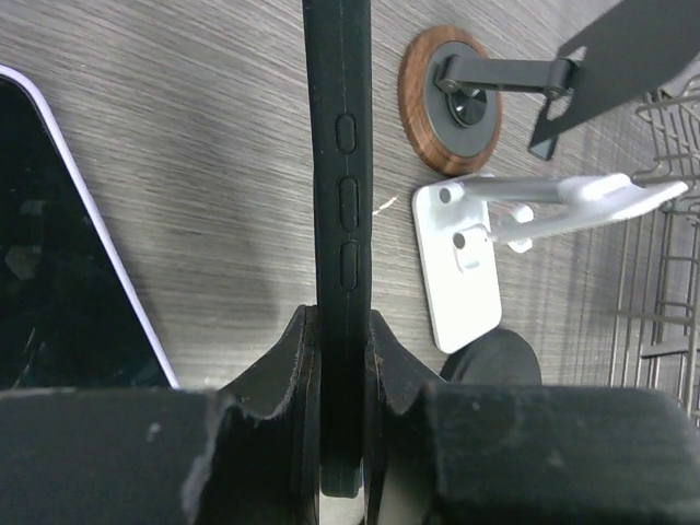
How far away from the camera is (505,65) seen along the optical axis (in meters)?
0.235

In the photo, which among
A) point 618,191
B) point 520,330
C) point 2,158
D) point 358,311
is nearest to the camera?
point 358,311

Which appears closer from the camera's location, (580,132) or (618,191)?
(618,191)

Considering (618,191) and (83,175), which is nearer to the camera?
(83,175)

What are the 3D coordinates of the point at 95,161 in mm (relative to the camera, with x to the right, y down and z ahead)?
(-99, -40, 164)

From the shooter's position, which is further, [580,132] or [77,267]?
[580,132]

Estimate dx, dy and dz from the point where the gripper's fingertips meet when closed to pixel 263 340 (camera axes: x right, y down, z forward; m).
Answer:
(-0.040, 0.019, 0.061)

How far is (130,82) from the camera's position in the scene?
0.170 m

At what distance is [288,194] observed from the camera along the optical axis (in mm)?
214

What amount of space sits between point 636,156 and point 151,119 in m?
0.472

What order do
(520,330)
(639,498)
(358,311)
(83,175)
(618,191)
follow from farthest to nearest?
(520,330) → (618,191) → (83,175) → (358,311) → (639,498)

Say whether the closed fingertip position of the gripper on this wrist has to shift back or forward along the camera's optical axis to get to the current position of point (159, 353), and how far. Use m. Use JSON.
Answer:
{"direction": "forward", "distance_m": 0.023}

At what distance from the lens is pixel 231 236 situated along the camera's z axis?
0.198 metres

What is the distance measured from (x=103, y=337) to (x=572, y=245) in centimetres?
36.8

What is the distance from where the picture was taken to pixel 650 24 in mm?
184

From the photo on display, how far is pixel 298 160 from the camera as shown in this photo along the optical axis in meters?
0.216

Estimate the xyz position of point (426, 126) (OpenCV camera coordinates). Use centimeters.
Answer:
(4.5, -8.3, 25.5)

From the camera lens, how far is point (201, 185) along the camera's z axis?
189mm

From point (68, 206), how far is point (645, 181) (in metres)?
0.499

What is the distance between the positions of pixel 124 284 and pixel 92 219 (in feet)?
0.087

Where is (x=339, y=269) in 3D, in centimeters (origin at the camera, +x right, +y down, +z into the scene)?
(-0.2, 0.1, 9.4)

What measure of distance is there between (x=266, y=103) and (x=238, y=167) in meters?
0.035

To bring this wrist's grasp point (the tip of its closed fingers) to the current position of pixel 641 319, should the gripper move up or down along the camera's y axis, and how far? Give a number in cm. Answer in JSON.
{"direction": "down", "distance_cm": 4.3}

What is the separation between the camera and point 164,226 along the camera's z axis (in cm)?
18.1

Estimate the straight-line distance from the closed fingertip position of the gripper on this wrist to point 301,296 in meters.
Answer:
0.075

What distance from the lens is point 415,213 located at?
258 millimetres

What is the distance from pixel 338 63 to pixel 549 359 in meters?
0.357
